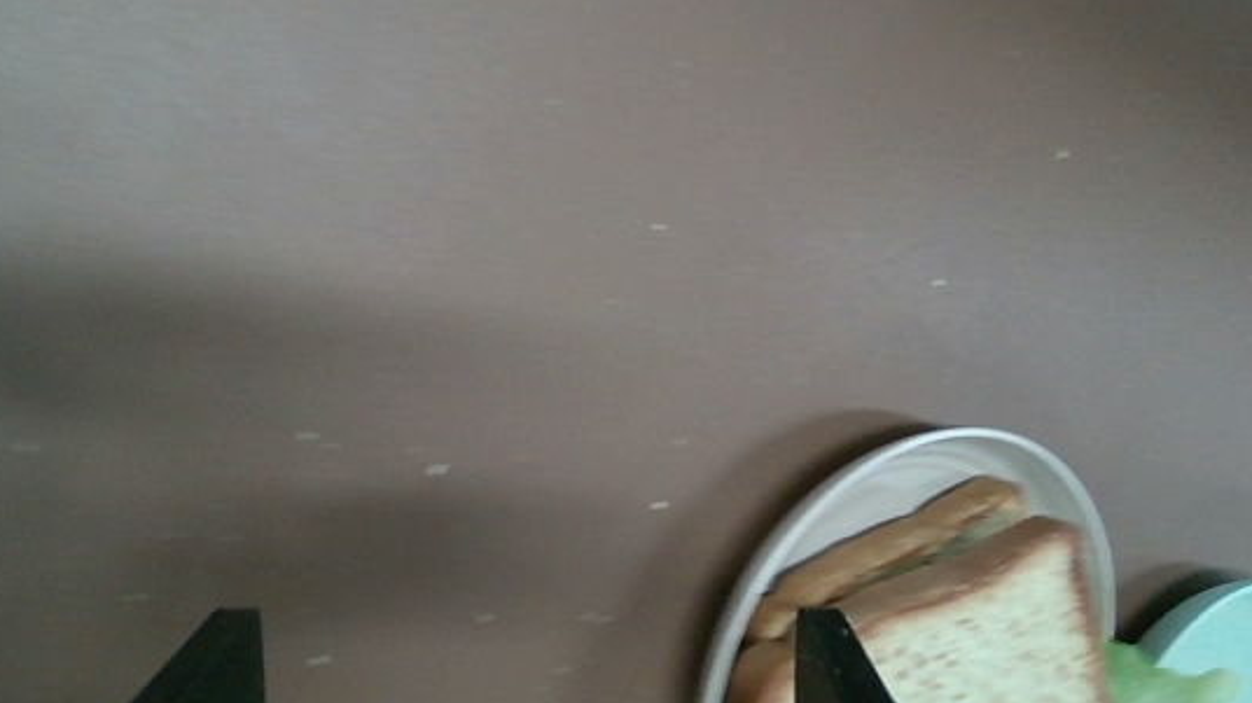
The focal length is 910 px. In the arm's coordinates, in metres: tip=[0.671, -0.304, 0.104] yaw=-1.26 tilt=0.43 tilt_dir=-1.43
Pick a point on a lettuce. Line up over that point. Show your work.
Lettuce: at (1159, 701)
Where the gripper would land: (394, 441)
Offset right in the picture ≈ 0.282 m
Offset up in the picture ≈ -0.133 m
Picture right, in the arm's axes = (cos(yaw), sin(yaw)) = (cos(-1.26), sin(-1.26)) = (0.306, -0.952)
Picture up, in the arm's axes = (-sin(yaw), cos(yaw)) = (0.952, 0.306)
Move = offset right × picture right + offset up × picture up = 0.282 × (0.306, -0.952) + (-0.133) × (0.952, 0.306) = (-0.040, -0.309) m
New position = tip + move = (0.671, -0.304) + (-0.040, -0.309) = (0.631, -0.613) m
Length of the move = √((-0.040)² + (-0.309)²) = 0.312 m
Lined up to begin with (within 0.02 m)? 0.312 ≥ 0.02, so no
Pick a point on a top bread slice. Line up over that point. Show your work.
Top bread slice: at (979, 507)
Where the gripper would land: (394, 441)
Offset right in the picture ≈ 0.213 m
Offset up in the picture ≈ -0.052 m
Picture right, in the arm's axes = (cos(yaw), sin(yaw)) = (cos(-1.26), sin(-1.26)) = (0.306, -0.952)
Picture up, in the arm's axes = (-sin(yaw), cos(yaw)) = (0.952, 0.306)
Move = offset right × picture right + offset up × picture up = 0.213 × (0.306, -0.952) + (-0.052) × (0.952, 0.306) = (0.016, -0.219) m
New position = tip + move = (0.671, -0.304) + (0.016, -0.219) = (0.687, -0.523) m
Length of the move = √(0.016² + (-0.219)²) = 0.220 m
Lined up to begin with (within 0.02 m)? 0.220 ≥ 0.02, so no
